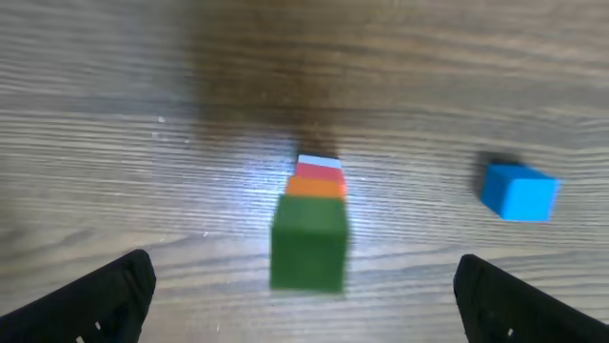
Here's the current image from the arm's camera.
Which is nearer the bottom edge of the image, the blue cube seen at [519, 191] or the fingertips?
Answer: the fingertips
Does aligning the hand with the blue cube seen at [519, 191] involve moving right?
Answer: yep
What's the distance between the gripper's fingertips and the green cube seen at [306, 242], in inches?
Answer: about 0.4 inches
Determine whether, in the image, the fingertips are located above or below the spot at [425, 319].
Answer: above
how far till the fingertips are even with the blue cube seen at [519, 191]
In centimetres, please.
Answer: about 7.8 centimetres
